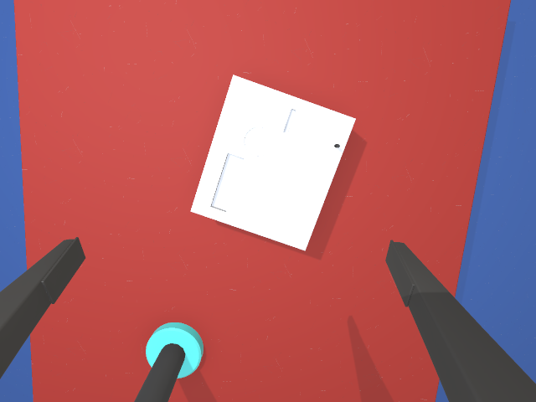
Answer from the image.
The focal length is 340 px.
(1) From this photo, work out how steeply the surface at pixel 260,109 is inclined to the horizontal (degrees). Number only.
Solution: 0
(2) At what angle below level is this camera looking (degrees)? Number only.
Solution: 80
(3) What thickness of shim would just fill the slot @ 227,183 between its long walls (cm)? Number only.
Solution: 2.2
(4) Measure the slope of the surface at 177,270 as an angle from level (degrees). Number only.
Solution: 0
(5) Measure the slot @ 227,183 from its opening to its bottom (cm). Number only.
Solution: 0.8
